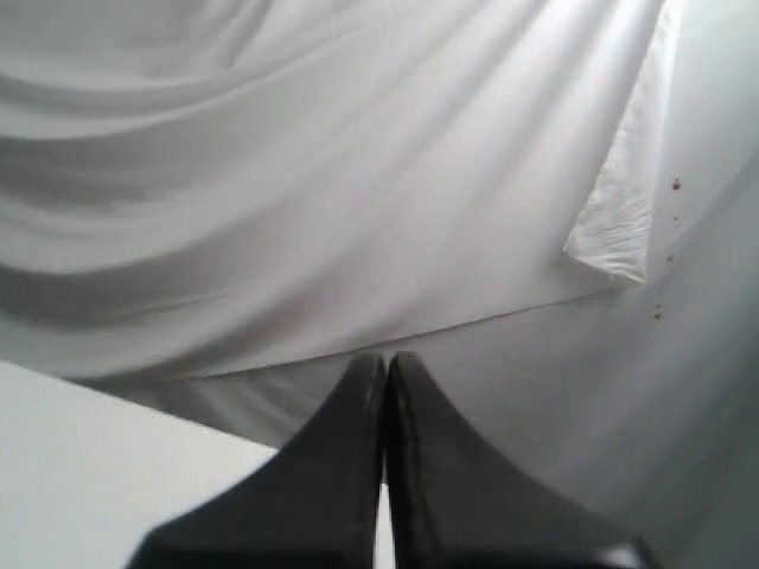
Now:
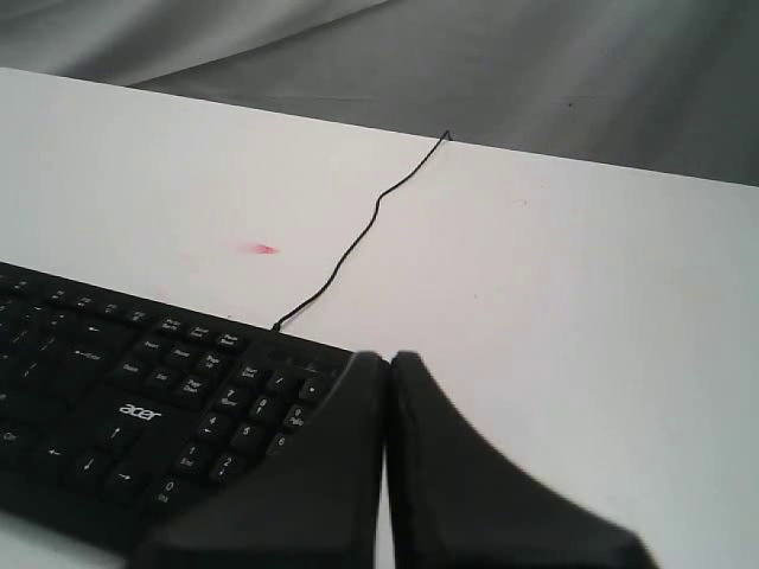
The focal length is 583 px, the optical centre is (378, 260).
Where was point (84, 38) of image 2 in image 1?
[186, 334]
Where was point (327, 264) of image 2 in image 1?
out of view
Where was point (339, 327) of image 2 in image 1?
out of view
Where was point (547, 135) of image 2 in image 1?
[603, 461]
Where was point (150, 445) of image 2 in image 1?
out of view
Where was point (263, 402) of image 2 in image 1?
out of view
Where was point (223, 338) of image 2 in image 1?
out of view
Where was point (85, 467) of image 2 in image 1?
out of view
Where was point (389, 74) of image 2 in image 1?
[448, 388]
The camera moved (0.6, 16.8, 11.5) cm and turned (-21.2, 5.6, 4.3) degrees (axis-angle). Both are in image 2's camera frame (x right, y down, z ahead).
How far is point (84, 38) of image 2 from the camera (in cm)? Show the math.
Same point in image 1: (186, 334)
Lens distortion: small
With the camera's turn undone = (186, 334) rotated by (21.2, -5.6, -4.3) degrees = (114, 131)
Disparity in y = 131 - 38 = 93 px
Pixels from centre = 131 - 260 = -129 px
Depth = (focal length * move down - pixels from centre * move ahead) / disparity = (583 * 16.8 - (-129) * 11.5) / 93 = (9794.4 - (-1483.5)) / 93 = 11277.9 / 93 = 121.3 cm
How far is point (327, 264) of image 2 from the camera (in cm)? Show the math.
Same point in image 1: out of view, so can't triangulate
Depth by eye ~ 44.5 cm
